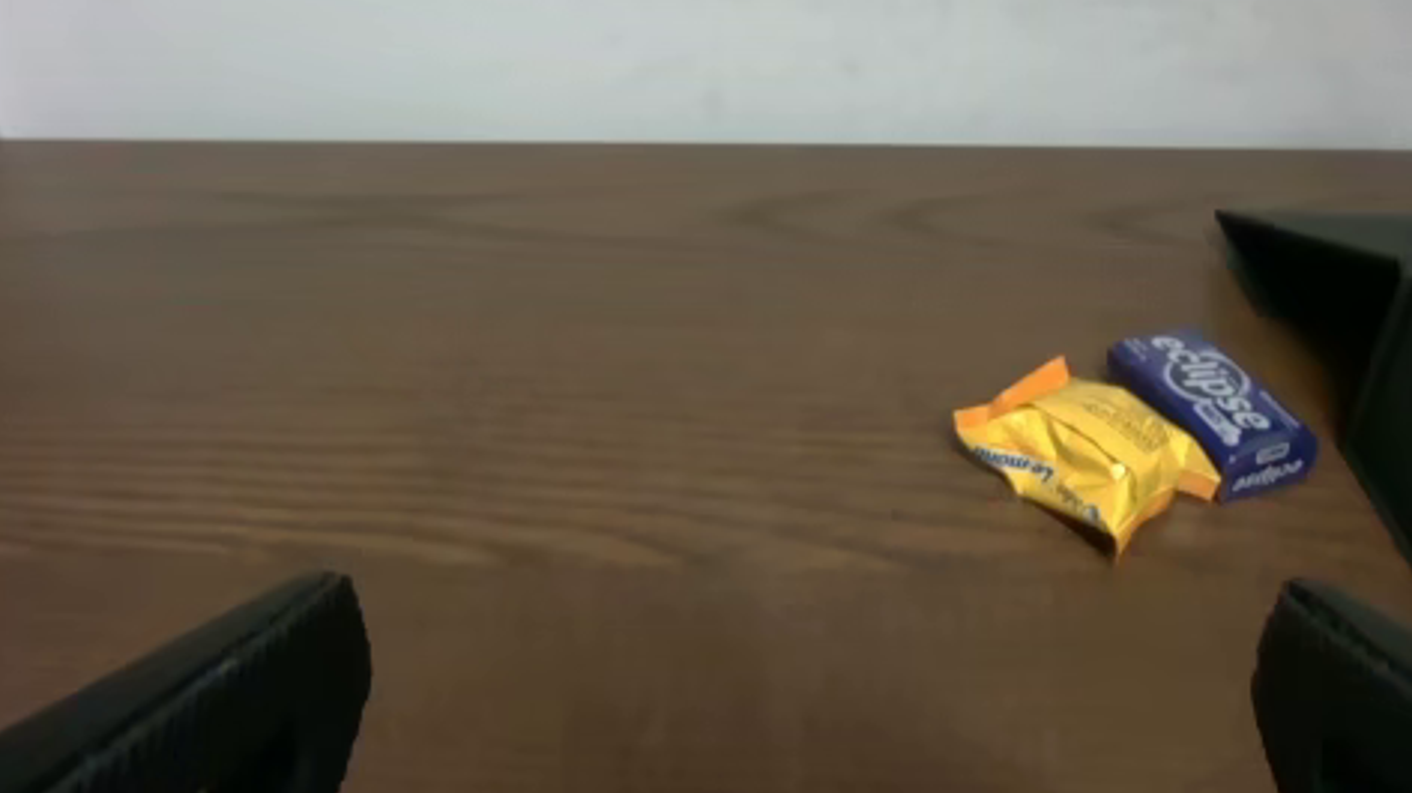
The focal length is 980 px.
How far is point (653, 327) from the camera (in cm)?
43.9
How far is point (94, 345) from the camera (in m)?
0.423
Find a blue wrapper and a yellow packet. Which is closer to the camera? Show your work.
Blue wrapper: pixel (1171, 366), depth ≈ 37.1 cm
Yellow packet: pixel (1078, 444), depth ≈ 33.1 cm
Compare the depths: 33.1 < 37.1
Closer: yellow packet
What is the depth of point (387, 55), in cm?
59.6
